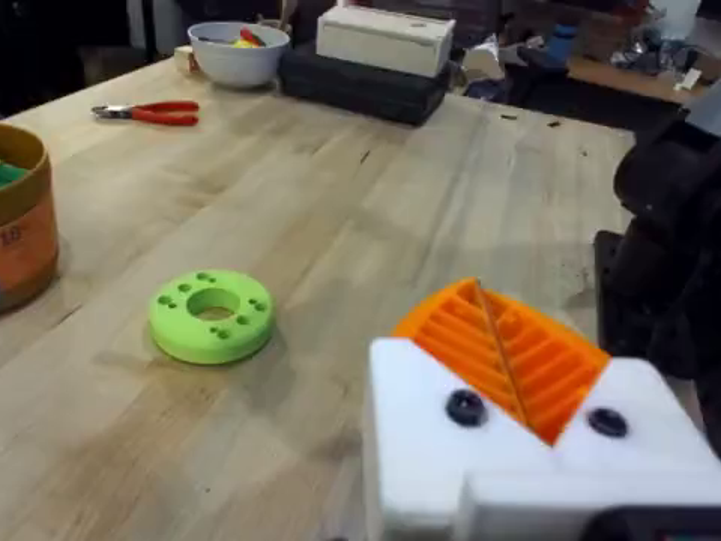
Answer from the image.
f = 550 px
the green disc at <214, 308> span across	8 centimeters
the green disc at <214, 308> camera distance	42 centimeters
